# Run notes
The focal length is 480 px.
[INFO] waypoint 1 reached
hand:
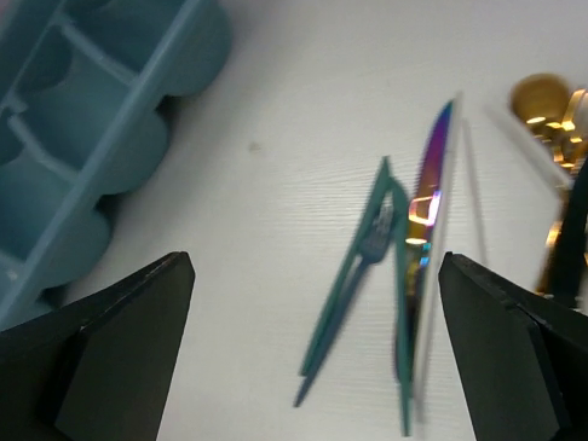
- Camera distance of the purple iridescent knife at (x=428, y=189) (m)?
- Somewhere near 0.358m.
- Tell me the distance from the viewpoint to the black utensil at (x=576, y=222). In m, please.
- 0.294m from the camera.
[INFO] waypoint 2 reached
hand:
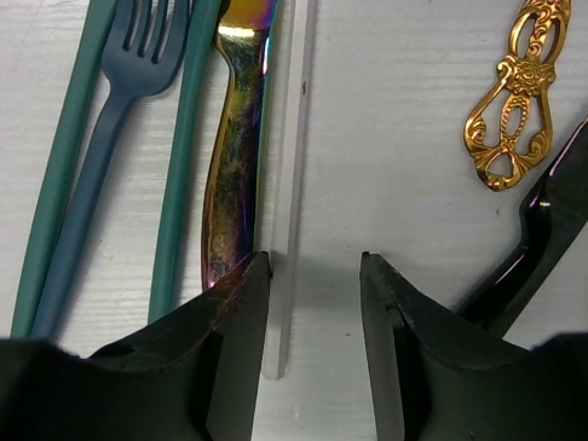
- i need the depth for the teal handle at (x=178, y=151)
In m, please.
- 0.148m, roughly.
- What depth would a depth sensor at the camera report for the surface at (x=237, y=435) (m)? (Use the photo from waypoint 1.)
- That's 0.411m.
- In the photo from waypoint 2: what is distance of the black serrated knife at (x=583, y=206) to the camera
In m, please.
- Around 0.139m.
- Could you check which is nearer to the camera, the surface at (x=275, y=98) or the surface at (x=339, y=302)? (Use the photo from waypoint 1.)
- The surface at (x=339, y=302), it seems.
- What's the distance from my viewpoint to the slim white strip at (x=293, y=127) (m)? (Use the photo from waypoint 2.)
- It's 0.144m away.
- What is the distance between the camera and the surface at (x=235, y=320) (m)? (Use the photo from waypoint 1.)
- The camera is 0.431m from the surface at (x=235, y=320).
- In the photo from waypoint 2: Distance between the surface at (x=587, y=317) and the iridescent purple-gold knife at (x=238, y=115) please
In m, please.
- Close to 0.128m.
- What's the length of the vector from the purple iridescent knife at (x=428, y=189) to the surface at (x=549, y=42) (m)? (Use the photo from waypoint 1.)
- approx 0.136m
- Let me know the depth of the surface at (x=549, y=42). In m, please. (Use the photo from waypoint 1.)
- Depth: 0.329m.
